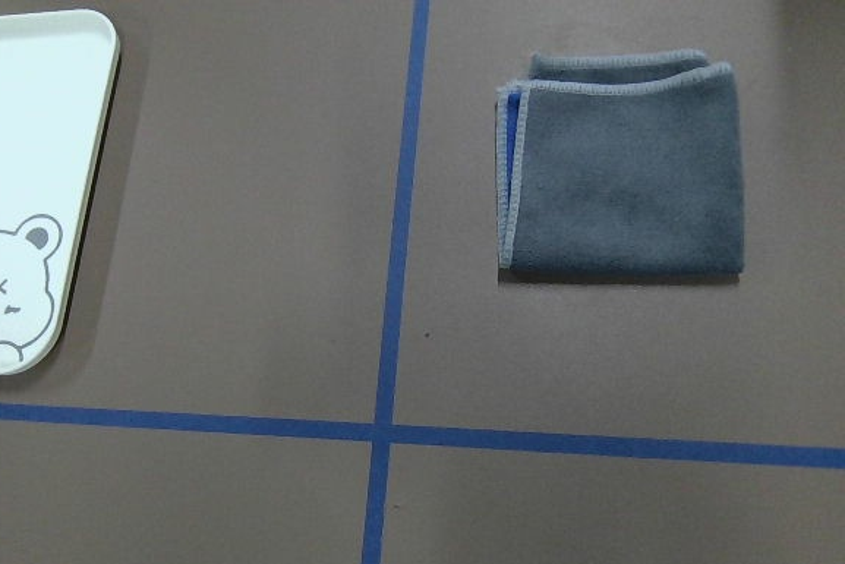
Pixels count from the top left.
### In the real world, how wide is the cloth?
Roughly 12.9 centimeters

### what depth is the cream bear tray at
Roughly 48.1 centimeters

